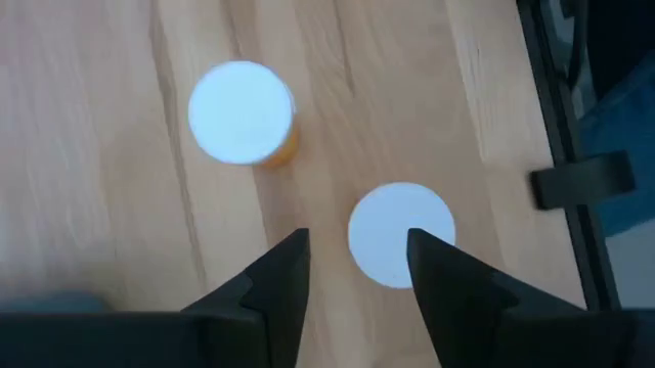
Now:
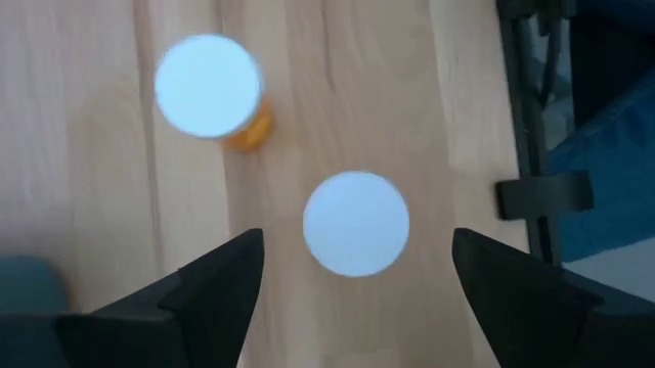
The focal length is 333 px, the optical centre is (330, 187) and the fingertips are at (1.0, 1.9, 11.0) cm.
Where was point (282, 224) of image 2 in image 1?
[318, 235]
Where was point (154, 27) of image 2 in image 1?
[172, 52]
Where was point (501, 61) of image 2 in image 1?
[524, 48]
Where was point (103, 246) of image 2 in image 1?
[147, 274]
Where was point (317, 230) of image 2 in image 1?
[362, 242]
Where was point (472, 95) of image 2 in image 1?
[497, 86]
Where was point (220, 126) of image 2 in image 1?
[254, 151]
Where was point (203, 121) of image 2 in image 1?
[238, 148]
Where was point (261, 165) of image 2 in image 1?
[291, 179]
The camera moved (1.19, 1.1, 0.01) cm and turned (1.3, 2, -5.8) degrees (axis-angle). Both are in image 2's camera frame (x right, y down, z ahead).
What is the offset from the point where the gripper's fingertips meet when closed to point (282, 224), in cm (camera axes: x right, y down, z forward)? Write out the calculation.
Same point in image 1: (318, 235)
Lens distortion: small
With the camera's turn undone = (318, 235) rotated by (-1.3, -2, 5.8) degrees = (301, 241)
Shift in x = 301 − 282 = 19 px
Pixels from centre = 301 − 330 = -29 px
Depth = (focal length × move right − pixels from centre × move ahead) / shift = (333 × 1.19 − (-29) × 0.01) / 19 = (396.27 − (-0.29)) / 19 = 396.56 / 19 = 20.9 cm
Right of the camera = (x − centre x) × depth / focal length = (282 − 330) × 20.9 / 333 = -3.0 cm
Down from the camera = (y − centre y) × depth / focal length = (224 − 187) × 20.9 / 333 = 2.3 cm
From the fingertips = (right, down, depth) − fingertips = (-3.0, 2.3, 20.9) − (1.0, 1.9, 11.0) = (-4.0, 0.4, 9.9) cm
Between the fingers? no
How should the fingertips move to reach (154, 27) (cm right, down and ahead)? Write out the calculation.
Same point in image 1: (172, 52)
Lens distortion: small
With the camera's turn undone = (172, 52) rotated by (-1.3, -2, 5.8) degrees = (173, 43)
Shift in x = 173 − 154 = 19 px
Pixels from centre = 173 − 330 = -157 px
Depth = (focal length × move right − pixels from centre × move ahead) / shift = (333 × 1.19 − (-157) × 0.01) / 19 = (396.27 − (-1.57)) / 19 = 397.84 / 19 = 20.9 cm
Right of the camera ≈ -11.2 cm
Down from the camera ≈ -10.2 cm
From the fingertips = (right, down, depth) − fingertips = (-11.2, -10.2, 20.9) − (1.0, 1.9, 11.0) = (-12.2, -12.1, 9.9) cm
Between the fingers? no
